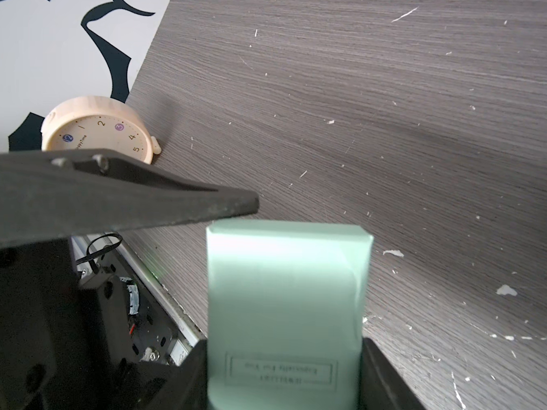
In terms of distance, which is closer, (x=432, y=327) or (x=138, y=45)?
(x=432, y=327)

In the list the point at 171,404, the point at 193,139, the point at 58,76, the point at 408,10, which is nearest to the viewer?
the point at 171,404

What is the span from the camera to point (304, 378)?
0.084 m

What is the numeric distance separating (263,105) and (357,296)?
0.296 metres

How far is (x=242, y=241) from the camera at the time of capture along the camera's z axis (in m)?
0.086

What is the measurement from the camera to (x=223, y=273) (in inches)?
3.38

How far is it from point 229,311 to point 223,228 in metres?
0.024

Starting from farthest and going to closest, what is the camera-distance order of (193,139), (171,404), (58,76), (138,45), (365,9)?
(138,45) > (58,76) > (193,139) > (365,9) > (171,404)

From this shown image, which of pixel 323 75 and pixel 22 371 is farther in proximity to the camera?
pixel 323 75

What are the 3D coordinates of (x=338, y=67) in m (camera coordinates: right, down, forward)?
(0.071, -0.140, 0.287)

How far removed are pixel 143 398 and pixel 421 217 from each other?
0.706 ft

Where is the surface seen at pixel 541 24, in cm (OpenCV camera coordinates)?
(20.7, -13.0, 19.2)

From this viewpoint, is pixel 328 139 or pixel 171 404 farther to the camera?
pixel 328 139

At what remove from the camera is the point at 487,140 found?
20.0cm

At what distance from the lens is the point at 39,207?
0.257 feet

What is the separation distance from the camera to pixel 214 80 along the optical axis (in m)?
0.401

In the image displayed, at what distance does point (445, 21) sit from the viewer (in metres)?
0.232

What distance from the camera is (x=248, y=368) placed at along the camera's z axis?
86 millimetres

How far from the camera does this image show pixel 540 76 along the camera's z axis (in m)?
0.188

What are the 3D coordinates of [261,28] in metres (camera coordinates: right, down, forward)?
(-0.015, -0.225, 0.365)

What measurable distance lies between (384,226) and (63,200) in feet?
0.721

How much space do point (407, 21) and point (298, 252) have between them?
0.908 feet

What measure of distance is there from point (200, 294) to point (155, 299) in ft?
0.260
